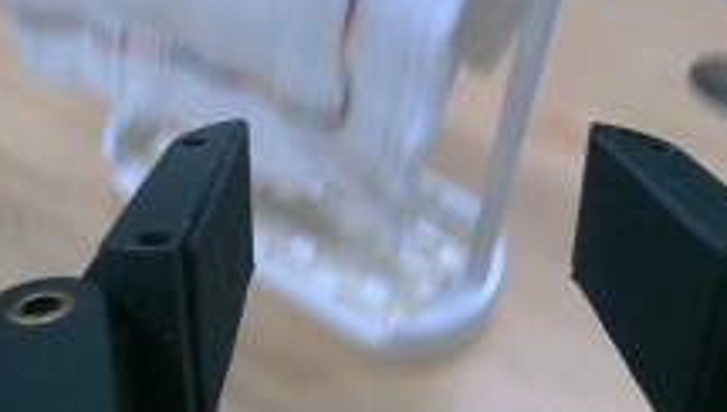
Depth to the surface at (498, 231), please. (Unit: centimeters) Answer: 22.7cm.
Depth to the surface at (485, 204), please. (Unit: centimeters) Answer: 21.8cm.
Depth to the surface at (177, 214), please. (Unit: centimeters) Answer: 7.9cm.
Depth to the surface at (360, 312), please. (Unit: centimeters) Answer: 25.4cm.
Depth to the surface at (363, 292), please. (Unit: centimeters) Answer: 26.0cm.
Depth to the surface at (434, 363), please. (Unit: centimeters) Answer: 25.7cm.
